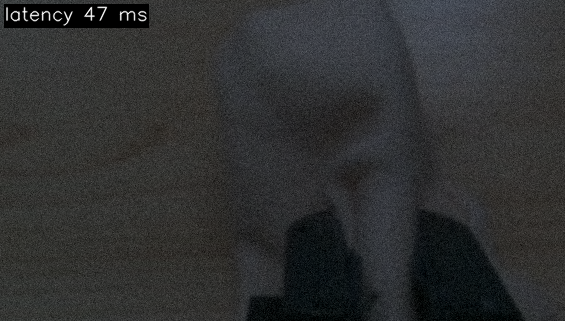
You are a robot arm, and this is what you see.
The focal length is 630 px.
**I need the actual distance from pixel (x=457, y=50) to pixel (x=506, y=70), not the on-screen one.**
1.3cm

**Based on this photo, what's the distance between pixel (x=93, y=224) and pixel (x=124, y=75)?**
4.4cm

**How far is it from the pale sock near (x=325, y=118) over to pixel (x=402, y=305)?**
3.6cm

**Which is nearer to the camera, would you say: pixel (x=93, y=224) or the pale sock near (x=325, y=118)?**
the pale sock near (x=325, y=118)

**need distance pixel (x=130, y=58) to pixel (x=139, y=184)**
4.1cm

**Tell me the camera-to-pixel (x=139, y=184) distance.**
13.7cm

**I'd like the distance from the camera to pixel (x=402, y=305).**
8.6cm

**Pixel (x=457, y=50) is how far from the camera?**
15.5cm

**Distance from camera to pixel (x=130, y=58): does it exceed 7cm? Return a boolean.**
true

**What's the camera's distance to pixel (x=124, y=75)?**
16.0cm

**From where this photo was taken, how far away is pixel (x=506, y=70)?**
14.9cm

